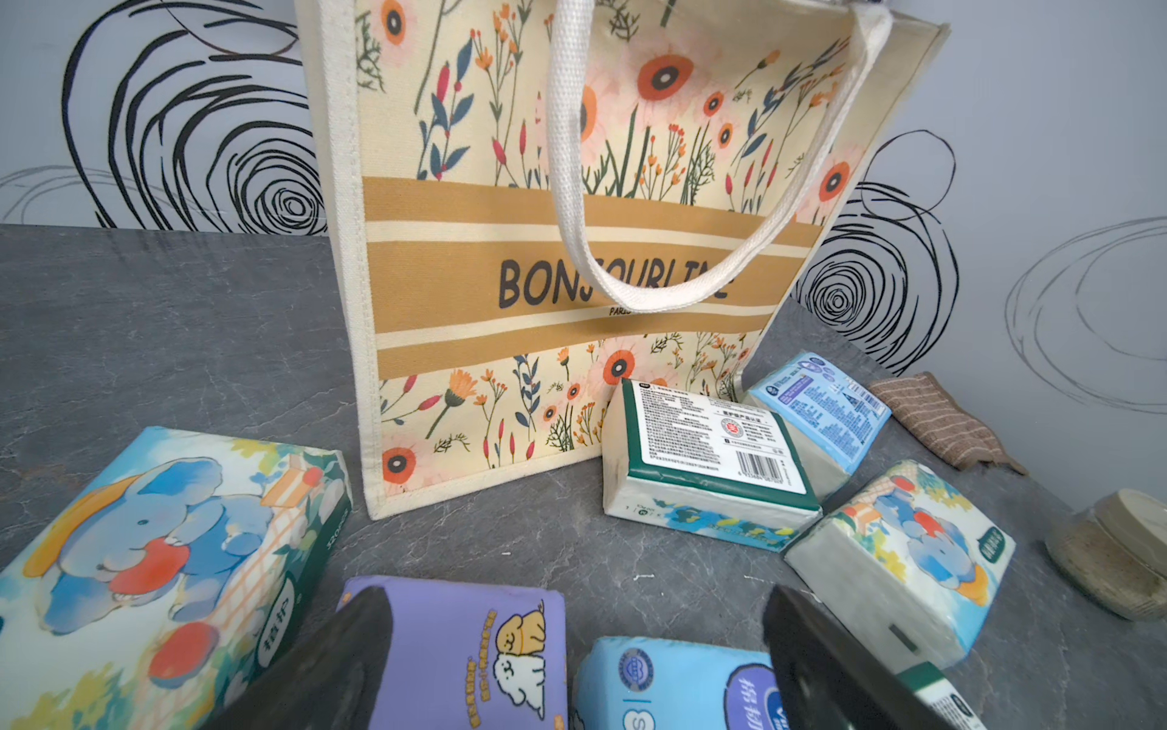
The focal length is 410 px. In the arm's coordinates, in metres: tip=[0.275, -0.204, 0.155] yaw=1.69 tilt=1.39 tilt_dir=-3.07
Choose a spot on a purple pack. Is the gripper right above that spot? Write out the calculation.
Purple pack: pixel (476, 667)
Spot straight below the gripper: (510, 724)
Offset right in the picture ≈ -0.016 m
Offset up in the picture ≈ 0.016 m
Picture right, in the arm's axes = (cos(yaw), sin(yaw)) = (cos(1.69), sin(1.69)) = (-0.119, 0.993)
Picture up, in the arm's axes = (-sin(yaw), cos(yaw)) = (-0.993, -0.119)
Move = offset right * picture right + offset up * picture up = -0.016 * (-0.119, 0.993) + 0.016 * (-0.993, -0.119) = (-0.014, -0.018) m
New position = tip + move = (0.275, -0.204) + (-0.014, -0.018) = (0.261, -0.222) m
Distance to move = sqrt((-0.014)^2 + (-0.018)^2) = 0.023 m
Lined up (within 0.02 m)? 0.023 >= 0.02, so no
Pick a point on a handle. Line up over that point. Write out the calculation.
Handle: pixel (561, 92)
Spot straight below the gripper: (510, 724)
Offset right in the picture ≈ -0.029 m, after correcting for the viewing angle (in raw pixels, the point is right of the landing spot)
Offset up in the picture ≈ 0.150 m
Picture right, in the arm's axes = (cos(yaw), sin(yaw)) = (cos(1.69), sin(1.69)) = (-0.119, 0.993)
Picture up, in the arm's axes = (-sin(yaw), cos(yaw)) = (-0.993, -0.119)
Move = offset right * picture right + offset up * picture up = -0.029 * (-0.119, 0.993) + 0.150 * (-0.993, -0.119) = (-0.145, -0.047) m
New position = tip + move = (0.275, -0.204) + (-0.145, -0.047) = (0.130, -0.251) m
Distance to move = sqrt((-0.145)^2 + (-0.047)^2) = 0.152 m
Already lined up (within 0.02 m)? 0.152 >= 0.02, so no
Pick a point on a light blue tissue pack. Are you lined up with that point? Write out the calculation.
Light blue tissue pack: pixel (808, 391)
Spot straight below the gripper: (510, 724)
Offset right in the picture ≈ 0.240 m
Offset up in the picture ≈ 0.240 m
Picture right, in the arm's axes = (cos(yaw), sin(yaw)) = (cos(1.69), sin(1.69)) = (-0.119, 0.993)
Picture up, in the arm's axes = (-sin(yaw), cos(yaw)) = (-0.993, -0.119)
Move = offset right * picture right + offset up * picture up = 0.240 * (-0.119, 0.993) + 0.240 * (-0.993, -0.119) = (-0.267, 0.210) m
New position = tip + move = (0.275, -0.204) + (-0.267, 0.210) = (0.008, 0.006) m
Distance to move = sqrt((-0.267)^2 + 0.210^2) = 0.340 m
Lined up (within 0.02 m)? 0.340 >= 0.02, so no
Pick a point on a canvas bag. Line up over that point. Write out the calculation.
Canvas bag: pixel (739, 100)
Spot straight below the gripper: (510, 724)
Offset right in the picture ≈ 0.075 m
Offset up in the picture ≈ 0.251 m
Picture right, in the arm's axes = (cos(yaw), sin(yaw)) = (cos(1.69), sin(1.69)) = (-0.119, 0.993)
Picture up, in the arm's axes = (-sin(yaw), cos(yaw)) = (-0.993, -0.119)
Move = offset right * picture right + offset up * picture up = 0.075 * (-0.119, 0.993) + 0.251 * (-0.993, -0.119) = (-0.258, 0.045) m
New position = tip + move = (0.275, -0.204) + (-0.258, 0.045) = (0.017, -0.159) m
Distance to move = sqrt((-0.258)^2 + 0.045^2) = 0.262 m
Already lined up (within 0.02 m)? 0.262 >= 0.02, so no
